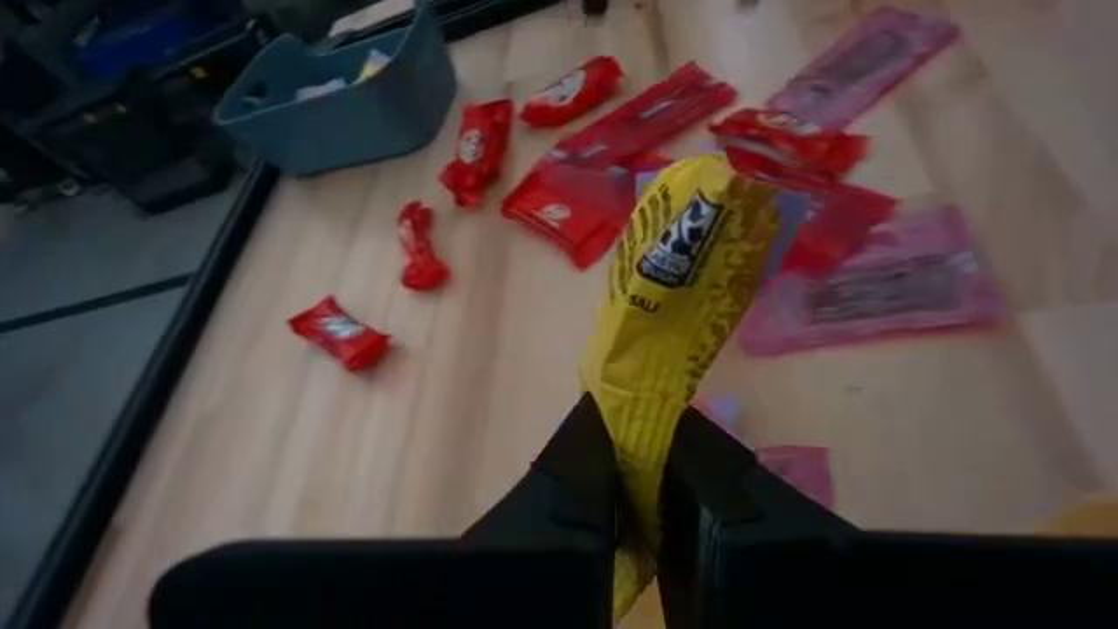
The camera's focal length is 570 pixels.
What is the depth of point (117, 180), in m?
2.555
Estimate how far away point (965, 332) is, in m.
0.245
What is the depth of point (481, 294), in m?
0.366
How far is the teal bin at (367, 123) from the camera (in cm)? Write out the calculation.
Actual size ≈ 20.7 cm
Edge pixels: (221, 126), (451, 67)
Size in pixels = sqrt((451 - 221)^2 + (126 - 67)^2) = 237 px
Distance = focal length * actual size / size in pixels = 570 * 20.7 / 237 = 49.8 cm
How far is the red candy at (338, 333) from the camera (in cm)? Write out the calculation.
Actual size ≈ 2.7 cm
Edge pixels: (325, 351), (350, 317)
Size in pixels = sqrt((350 - 325)^2 + (351 - 317)^2) = 42 px
Distance = focal length * actual size / size in pixels = 570 * 2.7 / 42 = 36.6 cm
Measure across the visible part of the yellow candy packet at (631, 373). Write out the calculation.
Actual size ≈ 1.8 cm
Edge pixels: (584, 356), (692, 396)
Size in pixels = sqrt((692 - 584)^2 + (396 - 356)^2) = 115 px
